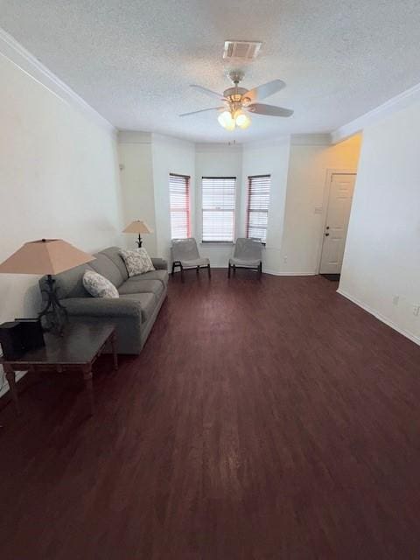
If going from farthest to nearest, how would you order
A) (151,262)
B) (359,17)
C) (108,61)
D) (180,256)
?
(180,256) → (151,262) → (108,61) → (359,17)

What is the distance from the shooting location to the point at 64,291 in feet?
8.04

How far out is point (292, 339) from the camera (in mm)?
2922

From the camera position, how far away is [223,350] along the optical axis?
2.69 m

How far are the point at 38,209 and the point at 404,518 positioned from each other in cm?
335

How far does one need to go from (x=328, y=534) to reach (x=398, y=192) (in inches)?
133

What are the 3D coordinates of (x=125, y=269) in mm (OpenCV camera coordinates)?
(-1249, -149, 3807)

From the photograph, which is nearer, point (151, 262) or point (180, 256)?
point (151, 262)

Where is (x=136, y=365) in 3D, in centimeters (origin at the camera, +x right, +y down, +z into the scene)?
(-69, 81, 243)

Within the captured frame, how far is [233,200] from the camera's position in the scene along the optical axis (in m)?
5.74

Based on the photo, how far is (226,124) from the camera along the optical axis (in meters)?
2.46

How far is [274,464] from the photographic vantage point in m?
1.52

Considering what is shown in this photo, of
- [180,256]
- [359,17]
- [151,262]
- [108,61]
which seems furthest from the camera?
[180,256]

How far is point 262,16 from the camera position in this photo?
169cm

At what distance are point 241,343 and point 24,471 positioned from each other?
1.99 metres

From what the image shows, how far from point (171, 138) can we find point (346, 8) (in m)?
3.77

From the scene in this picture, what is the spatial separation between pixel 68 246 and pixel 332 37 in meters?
2.48

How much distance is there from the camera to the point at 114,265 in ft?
11.6

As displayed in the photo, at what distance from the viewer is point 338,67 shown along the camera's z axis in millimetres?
2316

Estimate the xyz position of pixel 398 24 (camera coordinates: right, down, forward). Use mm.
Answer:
(1283, -1741, 1751)

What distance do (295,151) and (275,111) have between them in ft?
8.53
